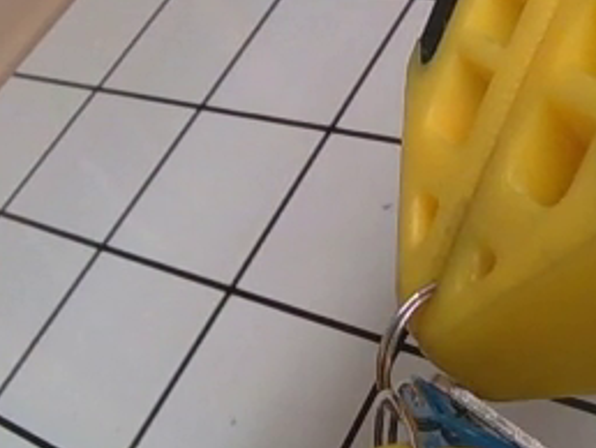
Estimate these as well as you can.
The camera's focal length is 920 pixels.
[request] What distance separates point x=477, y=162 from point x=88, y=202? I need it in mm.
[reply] 462 millimetres
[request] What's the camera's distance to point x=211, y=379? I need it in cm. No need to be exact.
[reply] 42 centimetres
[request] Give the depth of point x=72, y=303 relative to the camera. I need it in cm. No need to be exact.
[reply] 50 centimetres
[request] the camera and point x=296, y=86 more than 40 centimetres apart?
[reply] Yes
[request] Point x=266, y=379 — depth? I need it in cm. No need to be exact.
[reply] 41 centimetres
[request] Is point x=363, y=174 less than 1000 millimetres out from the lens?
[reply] Yes
